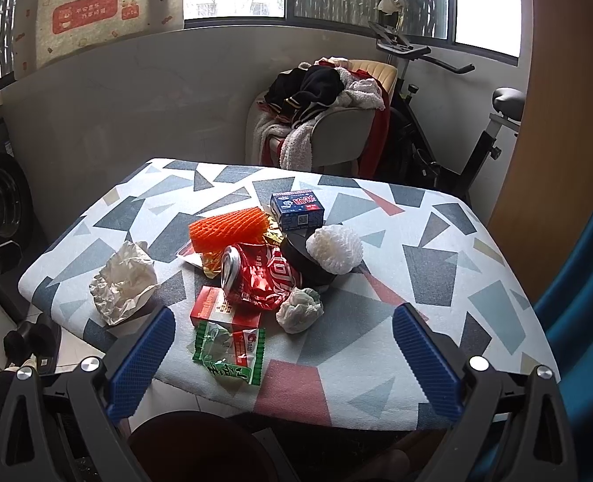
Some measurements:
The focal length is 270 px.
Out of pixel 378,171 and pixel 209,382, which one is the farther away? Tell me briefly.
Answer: That's pixel 378,171.
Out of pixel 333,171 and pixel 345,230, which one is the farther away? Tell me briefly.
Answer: That's pixel 333,171.
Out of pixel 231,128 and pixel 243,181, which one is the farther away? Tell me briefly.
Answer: That's pixel 231,128.
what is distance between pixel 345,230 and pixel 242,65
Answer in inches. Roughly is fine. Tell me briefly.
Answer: Looks like 48 inches.
